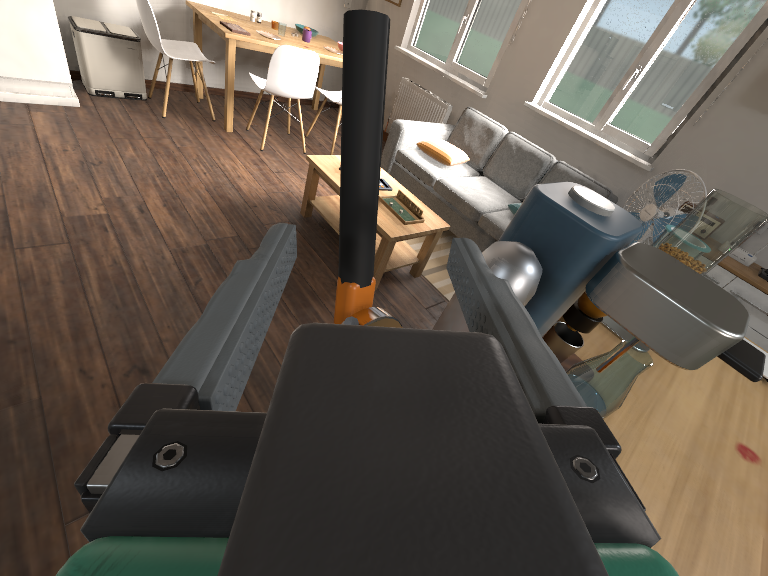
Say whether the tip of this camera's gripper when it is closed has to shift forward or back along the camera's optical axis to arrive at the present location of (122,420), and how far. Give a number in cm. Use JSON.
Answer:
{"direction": "back", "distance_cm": 10.1}

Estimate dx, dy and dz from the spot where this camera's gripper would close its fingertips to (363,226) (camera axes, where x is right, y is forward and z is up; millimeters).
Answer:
(-7, 28, 15)

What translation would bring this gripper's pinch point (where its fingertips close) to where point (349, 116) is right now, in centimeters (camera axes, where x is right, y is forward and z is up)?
(-1.2, 0.6, 6.6)

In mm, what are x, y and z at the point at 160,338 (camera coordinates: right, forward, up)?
(-948, 1480, -214)

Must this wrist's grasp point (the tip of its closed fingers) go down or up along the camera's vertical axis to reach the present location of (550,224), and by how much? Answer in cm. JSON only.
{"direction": "up", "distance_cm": 3.7}

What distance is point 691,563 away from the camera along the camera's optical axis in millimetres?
512

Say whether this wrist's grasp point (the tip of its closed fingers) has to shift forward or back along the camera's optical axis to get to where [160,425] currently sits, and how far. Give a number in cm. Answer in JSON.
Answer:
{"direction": "back", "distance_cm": 10.9}

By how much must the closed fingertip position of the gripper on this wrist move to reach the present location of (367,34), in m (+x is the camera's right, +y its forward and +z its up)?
(-0.003, -0.009, 0.095)

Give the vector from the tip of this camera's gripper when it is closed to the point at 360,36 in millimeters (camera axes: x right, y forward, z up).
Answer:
(-6, -9, 94)

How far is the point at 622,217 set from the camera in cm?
33.7

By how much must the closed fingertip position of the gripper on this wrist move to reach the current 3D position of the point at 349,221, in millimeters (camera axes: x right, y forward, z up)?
(-15, 28, 17)

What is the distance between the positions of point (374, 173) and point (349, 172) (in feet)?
0.044

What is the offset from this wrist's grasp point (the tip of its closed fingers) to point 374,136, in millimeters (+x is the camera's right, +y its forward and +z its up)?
(0, 11, 58)

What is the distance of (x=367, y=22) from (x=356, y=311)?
14.8 centimetres

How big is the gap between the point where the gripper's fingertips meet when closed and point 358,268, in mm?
41

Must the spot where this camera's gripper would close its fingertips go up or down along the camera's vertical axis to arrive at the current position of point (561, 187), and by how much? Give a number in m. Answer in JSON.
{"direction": "up", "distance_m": 0.080}

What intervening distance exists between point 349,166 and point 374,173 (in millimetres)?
14

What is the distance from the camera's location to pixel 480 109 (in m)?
3.236

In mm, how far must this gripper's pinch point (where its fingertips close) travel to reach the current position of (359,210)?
35

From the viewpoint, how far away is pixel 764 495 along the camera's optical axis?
657 millimetres
